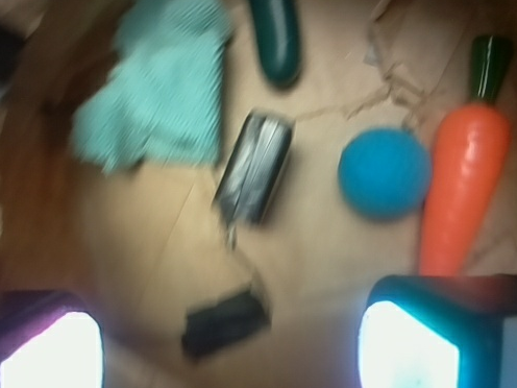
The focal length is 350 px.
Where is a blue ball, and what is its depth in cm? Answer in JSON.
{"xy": [384, 174], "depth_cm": 13.8}
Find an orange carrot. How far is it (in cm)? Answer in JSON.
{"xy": [465, 180], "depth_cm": 13.7}
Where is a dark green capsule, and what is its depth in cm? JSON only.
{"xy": [271, 10], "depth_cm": 16.7}
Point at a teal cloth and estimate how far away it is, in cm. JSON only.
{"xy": [156, 71], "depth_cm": 17.0}
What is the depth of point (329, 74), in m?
0.175
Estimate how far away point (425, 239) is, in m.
0.152
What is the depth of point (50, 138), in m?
0.199
